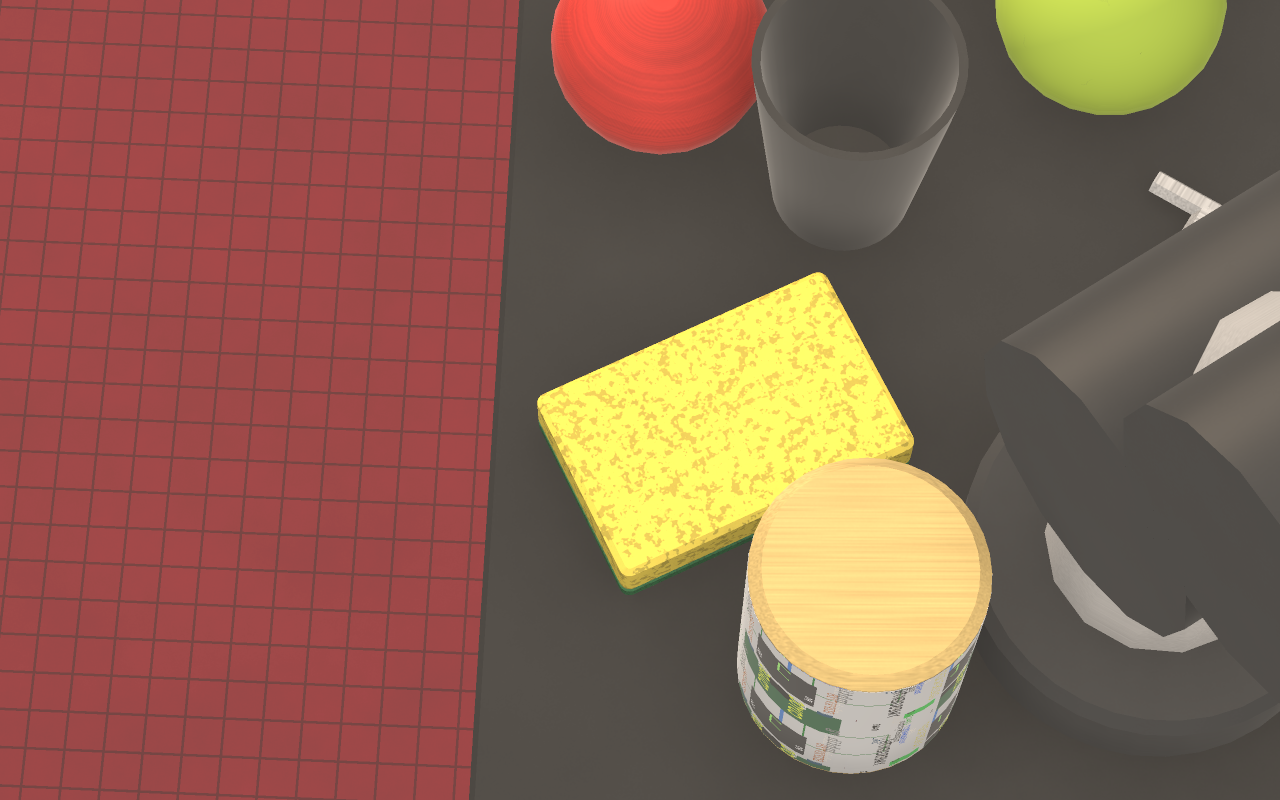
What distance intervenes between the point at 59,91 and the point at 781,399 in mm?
867

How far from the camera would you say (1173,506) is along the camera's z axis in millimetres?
865

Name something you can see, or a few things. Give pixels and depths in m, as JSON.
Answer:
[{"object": "sponge", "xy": [717, 428], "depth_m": 1.090}, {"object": "cup", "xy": [854, 105], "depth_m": 1.139}]

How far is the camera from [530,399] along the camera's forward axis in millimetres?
1119

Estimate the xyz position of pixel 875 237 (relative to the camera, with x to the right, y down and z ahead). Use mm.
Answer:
(82, -56, 1132)

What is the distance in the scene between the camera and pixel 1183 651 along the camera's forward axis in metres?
1.052

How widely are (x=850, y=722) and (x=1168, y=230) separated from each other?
0.239 m

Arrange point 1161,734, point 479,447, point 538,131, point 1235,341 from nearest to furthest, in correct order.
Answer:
point 1235,341 < point 1161,734 < point 538,131 < point 479,447

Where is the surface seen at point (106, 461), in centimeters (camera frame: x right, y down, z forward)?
(-29.0, 3.3, 177.8)

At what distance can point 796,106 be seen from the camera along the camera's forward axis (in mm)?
1127

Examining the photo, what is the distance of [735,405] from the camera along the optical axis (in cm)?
109.3

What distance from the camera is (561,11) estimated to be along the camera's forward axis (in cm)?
111.5

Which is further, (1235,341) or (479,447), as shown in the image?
(479,447)

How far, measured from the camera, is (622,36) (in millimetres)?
1093

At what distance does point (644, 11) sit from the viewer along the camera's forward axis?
109.3cm

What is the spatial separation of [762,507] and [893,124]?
15.0cm

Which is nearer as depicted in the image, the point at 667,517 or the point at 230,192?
the point at 667,517

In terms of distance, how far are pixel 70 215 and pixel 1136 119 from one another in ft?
2.736
